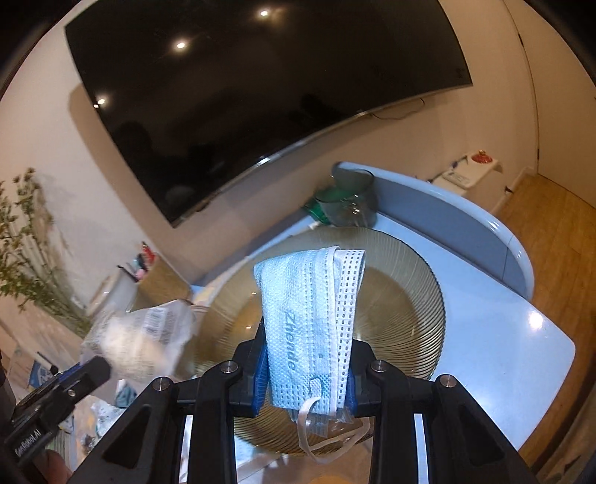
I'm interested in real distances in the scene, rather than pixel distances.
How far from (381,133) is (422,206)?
1.162 ft

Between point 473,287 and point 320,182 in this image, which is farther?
point 320,182

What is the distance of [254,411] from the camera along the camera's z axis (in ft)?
0.216

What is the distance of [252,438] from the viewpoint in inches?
6.06

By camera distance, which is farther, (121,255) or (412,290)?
(121,255)

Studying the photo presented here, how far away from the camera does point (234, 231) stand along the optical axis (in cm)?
50.6

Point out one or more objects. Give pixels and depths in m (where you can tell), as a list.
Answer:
- ribbed glass plate (410,298)
- light blue table (495,335)
- folded blue face mask (298,298): 0.099 m

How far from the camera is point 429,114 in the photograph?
546 mm

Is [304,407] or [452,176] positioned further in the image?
[452,176]

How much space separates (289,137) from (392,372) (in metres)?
0.381

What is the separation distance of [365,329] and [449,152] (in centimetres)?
81.0

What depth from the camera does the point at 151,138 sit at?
261mm

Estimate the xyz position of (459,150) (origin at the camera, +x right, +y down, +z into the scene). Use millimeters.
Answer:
(643, -452, 680)

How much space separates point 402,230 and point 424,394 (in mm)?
335

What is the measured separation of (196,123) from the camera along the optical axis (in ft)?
0.922

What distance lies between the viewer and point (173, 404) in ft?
0.200

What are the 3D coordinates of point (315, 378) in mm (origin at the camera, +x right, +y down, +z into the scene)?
(6, 48, 88)

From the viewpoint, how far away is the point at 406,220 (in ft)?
1.171
